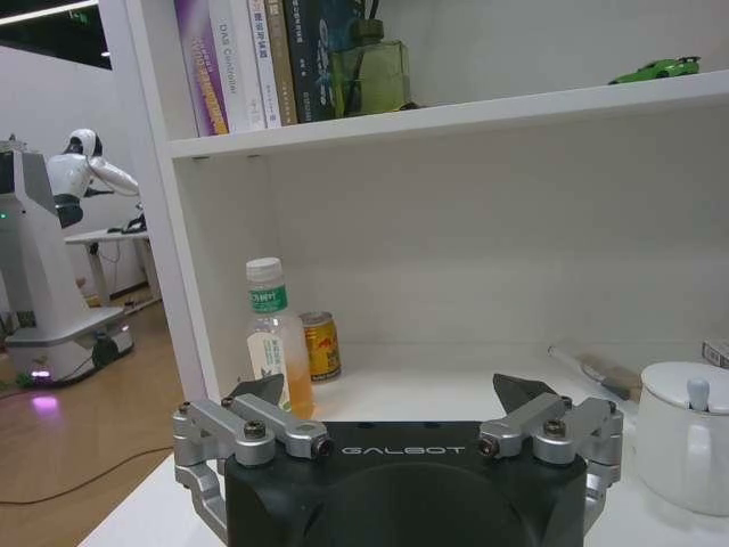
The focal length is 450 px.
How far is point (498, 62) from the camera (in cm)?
60.6
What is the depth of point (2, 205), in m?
2.243
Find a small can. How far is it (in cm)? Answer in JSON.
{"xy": [322, 344], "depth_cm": 62.4}
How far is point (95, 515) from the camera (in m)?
1.474
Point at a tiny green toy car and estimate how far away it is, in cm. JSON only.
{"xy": [685, 65], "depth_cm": 41.8}
